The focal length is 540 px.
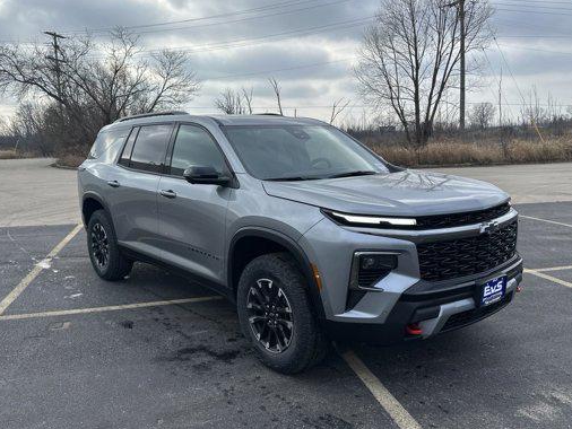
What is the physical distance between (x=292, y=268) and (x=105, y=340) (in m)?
1.85

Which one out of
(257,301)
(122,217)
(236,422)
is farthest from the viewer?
(122,217)

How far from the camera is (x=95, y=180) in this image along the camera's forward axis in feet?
19.4

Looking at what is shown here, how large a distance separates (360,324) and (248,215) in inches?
43.3

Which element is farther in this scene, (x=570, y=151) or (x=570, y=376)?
(x=570, y=151)

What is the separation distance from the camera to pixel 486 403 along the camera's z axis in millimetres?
3274

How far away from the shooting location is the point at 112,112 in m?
36.7

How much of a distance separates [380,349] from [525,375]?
3.36ft

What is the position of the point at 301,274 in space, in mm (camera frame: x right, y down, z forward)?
(98, 391, 3460)

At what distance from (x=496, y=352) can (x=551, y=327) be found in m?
0.83

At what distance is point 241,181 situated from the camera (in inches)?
154

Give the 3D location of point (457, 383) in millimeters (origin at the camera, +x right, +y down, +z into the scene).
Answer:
(1130, 1116, 3545)

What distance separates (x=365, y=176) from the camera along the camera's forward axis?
415 centimetres

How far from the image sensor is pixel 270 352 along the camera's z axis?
145 inches

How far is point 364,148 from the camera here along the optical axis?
5.03 m

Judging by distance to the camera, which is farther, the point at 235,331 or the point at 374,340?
the point at 235,331

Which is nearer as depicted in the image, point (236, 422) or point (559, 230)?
point (236, 422)

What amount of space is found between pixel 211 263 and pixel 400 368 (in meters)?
1.60

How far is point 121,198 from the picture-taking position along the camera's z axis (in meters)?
5.37

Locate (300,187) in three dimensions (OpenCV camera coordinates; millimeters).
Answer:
(95, -179, 3606)

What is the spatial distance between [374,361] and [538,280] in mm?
2977

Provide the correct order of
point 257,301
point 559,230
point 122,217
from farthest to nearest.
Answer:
point 559,230 → point 122,217 → point 257,301

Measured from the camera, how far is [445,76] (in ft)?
95.1
